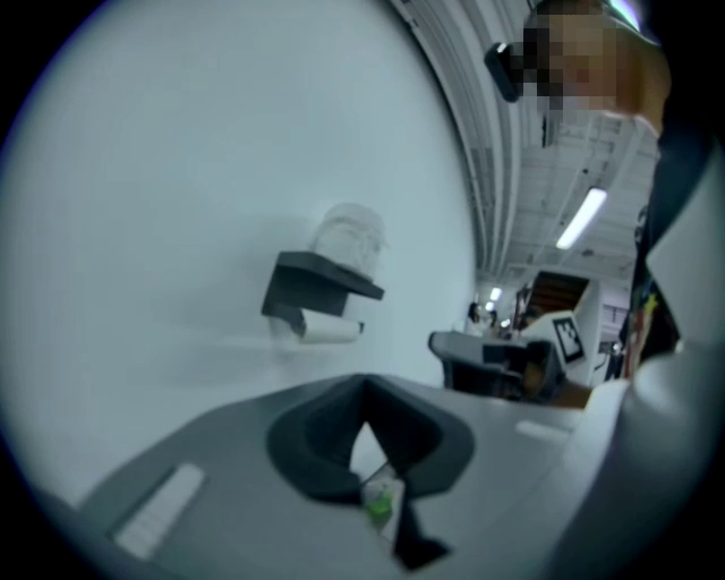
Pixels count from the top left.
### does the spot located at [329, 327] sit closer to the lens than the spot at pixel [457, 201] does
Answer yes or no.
Yes.

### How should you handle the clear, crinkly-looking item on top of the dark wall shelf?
Grip it gently to avoid crushing it.

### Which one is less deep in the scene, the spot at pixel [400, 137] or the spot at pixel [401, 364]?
The spot at pixel [400, 137].

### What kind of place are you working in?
You are beside a plain pale wall in a large indoor space with a white ceiling and long bright lights.

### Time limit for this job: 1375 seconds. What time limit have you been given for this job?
1375 seconds

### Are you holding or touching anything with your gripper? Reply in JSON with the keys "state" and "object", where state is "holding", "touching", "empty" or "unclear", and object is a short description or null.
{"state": "unclear", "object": "something pale with a bright green patch, seen between the jaws"}

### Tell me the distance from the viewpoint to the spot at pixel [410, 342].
~711 millimetres.

